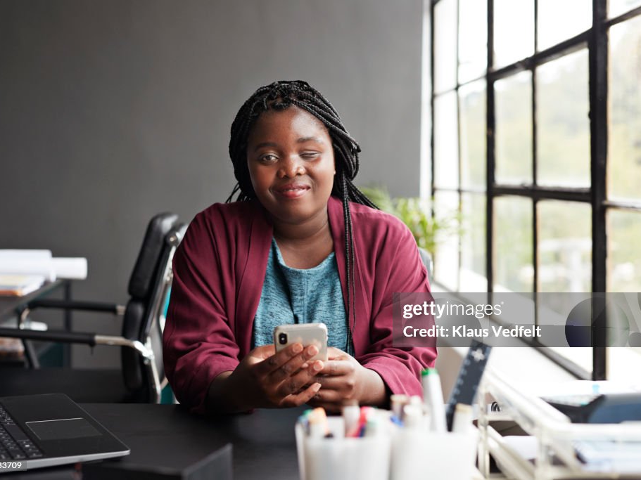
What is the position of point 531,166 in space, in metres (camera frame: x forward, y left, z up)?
(2.57, -0.77, 0.27)

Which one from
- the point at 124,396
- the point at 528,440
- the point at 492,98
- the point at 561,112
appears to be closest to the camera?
the point at 528,440

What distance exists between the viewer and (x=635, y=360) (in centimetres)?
198

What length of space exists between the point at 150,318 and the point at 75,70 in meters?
2.34

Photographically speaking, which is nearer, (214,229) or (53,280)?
(214,229)

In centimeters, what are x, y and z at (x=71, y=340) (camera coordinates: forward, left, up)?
(221, 78, -32)

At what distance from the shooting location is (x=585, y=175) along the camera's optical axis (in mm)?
2170

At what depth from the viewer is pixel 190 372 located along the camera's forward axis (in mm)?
1315

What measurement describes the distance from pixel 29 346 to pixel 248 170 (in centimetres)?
156

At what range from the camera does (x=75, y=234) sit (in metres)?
4.16

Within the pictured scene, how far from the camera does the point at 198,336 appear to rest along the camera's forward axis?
4.54ft

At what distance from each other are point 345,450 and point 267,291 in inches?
32.0

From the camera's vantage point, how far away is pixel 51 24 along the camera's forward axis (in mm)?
4047

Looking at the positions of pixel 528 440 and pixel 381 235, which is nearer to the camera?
pixel 528 440

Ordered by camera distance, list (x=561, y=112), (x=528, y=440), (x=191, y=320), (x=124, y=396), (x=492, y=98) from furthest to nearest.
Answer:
(x=561, y=112) → (x=492, y=98) → (x=124, y=396) → (x=191, y=320) → (x=528, y=440)

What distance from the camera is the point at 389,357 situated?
1.37 metres

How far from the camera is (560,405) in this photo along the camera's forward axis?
86 cm

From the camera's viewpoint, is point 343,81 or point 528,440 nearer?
point 528,440

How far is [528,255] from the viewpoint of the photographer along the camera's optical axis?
2746mm

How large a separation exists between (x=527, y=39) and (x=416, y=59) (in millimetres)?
1500

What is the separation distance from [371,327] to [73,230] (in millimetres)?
3101

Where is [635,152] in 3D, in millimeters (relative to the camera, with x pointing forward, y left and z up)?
(2409, -1082, 302)

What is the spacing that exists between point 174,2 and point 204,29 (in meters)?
0.23
